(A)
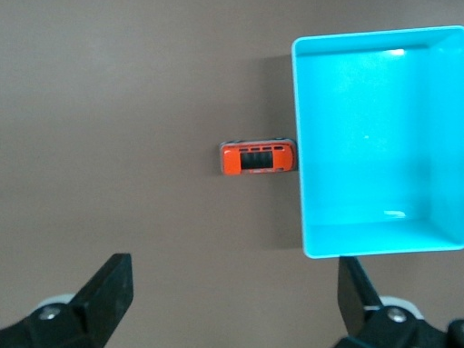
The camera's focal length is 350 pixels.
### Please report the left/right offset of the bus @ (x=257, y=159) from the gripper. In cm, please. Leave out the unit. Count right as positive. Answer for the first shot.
0.8

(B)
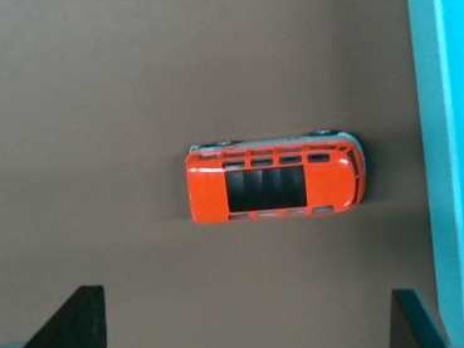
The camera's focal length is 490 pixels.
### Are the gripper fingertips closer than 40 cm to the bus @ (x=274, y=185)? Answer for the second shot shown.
Yep.

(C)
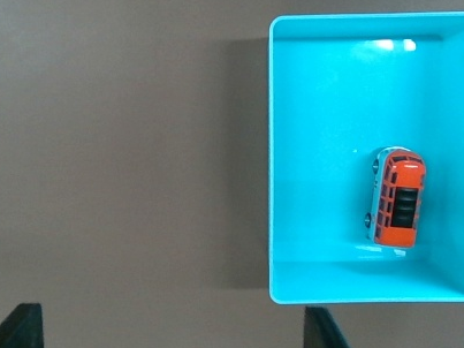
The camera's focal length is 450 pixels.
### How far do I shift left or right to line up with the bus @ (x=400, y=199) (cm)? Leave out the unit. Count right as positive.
24.9

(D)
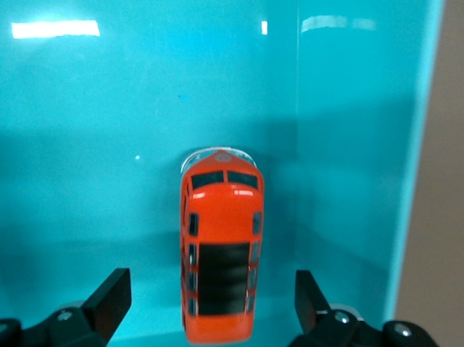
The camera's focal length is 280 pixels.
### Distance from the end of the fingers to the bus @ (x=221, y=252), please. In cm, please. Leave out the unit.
1.9

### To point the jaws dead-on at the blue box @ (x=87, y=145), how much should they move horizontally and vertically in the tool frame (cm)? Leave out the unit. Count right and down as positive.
-8.3, -7.7

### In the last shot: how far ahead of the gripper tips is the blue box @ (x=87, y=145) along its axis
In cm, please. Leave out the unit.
2.6

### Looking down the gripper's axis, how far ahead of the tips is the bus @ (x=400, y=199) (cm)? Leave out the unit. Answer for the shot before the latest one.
36.9

